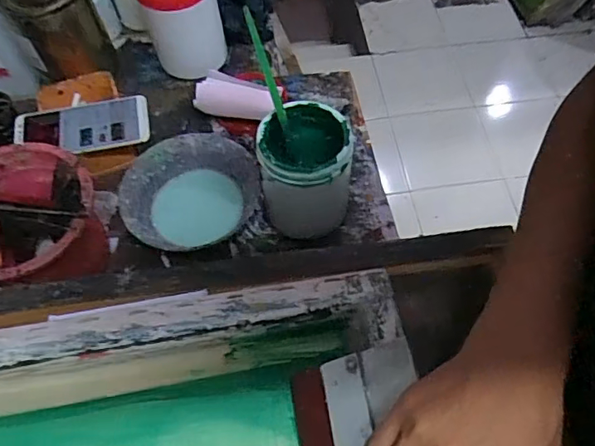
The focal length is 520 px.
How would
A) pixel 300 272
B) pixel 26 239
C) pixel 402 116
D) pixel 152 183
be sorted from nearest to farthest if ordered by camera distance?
pixel 300 272
pixel 26 239
pixel 152 183
pixel 402 116

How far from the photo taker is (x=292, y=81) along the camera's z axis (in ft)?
2.472

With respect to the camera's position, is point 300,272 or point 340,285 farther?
point 300,272

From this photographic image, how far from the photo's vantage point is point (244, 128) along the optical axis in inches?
28.14

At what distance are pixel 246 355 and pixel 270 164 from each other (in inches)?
7.65

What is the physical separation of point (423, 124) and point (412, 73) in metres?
0.191

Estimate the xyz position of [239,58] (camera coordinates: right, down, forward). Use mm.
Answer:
(-89, -254, 800)

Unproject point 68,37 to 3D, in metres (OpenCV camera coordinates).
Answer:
(-0.306, -0.249, 0.708)

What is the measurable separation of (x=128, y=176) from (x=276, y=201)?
17.6 cm

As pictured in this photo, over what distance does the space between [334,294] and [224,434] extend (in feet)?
0.422

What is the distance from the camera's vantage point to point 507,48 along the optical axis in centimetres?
185.8

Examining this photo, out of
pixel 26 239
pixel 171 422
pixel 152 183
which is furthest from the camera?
pixel 152 183

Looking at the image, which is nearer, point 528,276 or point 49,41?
point 528,276

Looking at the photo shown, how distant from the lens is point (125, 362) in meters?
0.407

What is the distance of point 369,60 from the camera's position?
1.866 m

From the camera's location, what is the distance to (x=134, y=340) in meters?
0.383

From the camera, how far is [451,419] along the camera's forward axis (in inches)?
11.09

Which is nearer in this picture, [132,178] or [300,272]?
[300,272]

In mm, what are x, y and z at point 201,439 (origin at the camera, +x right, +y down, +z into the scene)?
(-69, 156, 379)

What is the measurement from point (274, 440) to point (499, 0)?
2.049 m

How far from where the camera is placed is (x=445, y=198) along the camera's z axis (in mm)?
1558

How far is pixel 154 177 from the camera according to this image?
0.642m

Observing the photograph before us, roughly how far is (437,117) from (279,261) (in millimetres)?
1475
